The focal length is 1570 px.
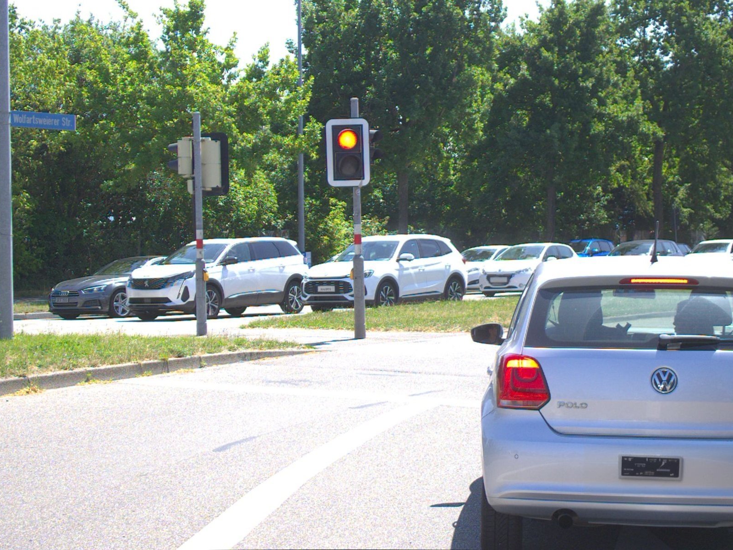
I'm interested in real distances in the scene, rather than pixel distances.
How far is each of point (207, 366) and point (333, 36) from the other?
30.5m

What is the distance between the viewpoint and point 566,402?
708 centimetres

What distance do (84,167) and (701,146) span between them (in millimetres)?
34115

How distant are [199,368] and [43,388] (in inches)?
117

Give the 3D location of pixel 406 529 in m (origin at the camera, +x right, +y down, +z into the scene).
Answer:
(0.22, 1.37, 8.51)

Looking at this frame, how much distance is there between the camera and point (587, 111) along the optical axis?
56.3 meters

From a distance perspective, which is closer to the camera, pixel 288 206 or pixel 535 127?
pixel 288 206

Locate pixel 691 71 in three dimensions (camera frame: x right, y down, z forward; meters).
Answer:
(13.66, -8.49, 66.25)

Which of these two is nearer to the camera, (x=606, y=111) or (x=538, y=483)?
(x=538, y=483)

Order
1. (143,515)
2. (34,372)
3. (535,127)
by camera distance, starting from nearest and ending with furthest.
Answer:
(143,515) → (34,372) → (535,127)

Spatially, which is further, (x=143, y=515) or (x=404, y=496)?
(x=404, y=496)

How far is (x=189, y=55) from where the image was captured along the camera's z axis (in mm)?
41311

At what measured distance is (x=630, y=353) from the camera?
8.52 meters

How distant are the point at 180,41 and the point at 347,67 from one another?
707 centimetres

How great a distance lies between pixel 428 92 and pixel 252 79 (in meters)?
7.50

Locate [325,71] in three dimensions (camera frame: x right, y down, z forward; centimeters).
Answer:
(-123, -604, 4682)

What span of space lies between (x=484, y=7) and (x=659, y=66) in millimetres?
18628

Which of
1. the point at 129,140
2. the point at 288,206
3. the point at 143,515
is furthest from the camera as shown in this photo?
the point at 288,206

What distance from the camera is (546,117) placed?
5696 centimetres

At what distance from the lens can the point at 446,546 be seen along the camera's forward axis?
8.04 meters

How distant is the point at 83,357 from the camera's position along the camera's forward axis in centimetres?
1714

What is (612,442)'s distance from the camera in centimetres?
698

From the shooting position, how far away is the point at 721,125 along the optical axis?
203 feet
